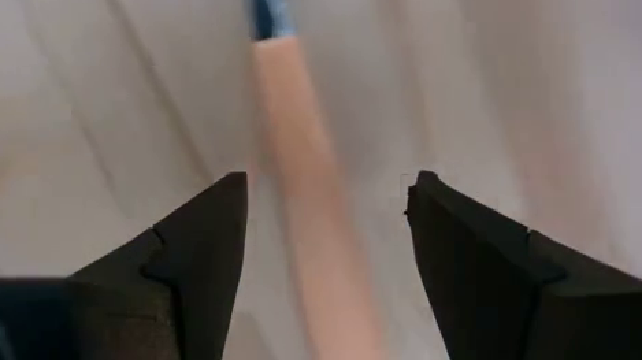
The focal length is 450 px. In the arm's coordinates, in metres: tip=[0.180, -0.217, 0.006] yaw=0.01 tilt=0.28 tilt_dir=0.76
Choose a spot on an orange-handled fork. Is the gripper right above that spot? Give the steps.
Orange-handled fork: pixel (293, 143)
Going straight down, the gripper lands at: (313, 178)
Error right in the picture: about -0.006 m
Error up in the picture: about 0.010 m
Picture right, in the arm's axes = (cos(yaw), sin(yaw)) = (cos(0.01), sin(0.01)) = (1.000, 0.010)
Picture up, in the arm's axes = (-sin(yaw), cos(yaw)) = (-0.010, 1.000)
Move = error right * picture right + error up * picture up = -0.006 * (1.000, 0.010) + 0.010 * (-0.010, 1.000) = (-0.006, 0.010) m
New position = tip + move = (0.180, -0.217) + (-0.006, 0.010) = (0.174, -0.207) m
Distance to move = sqrt((-0.006)^2 + 0.010^2) = 0.012 m
Lined up (within 0.02 m)? 0.012 < 0.02, so yes
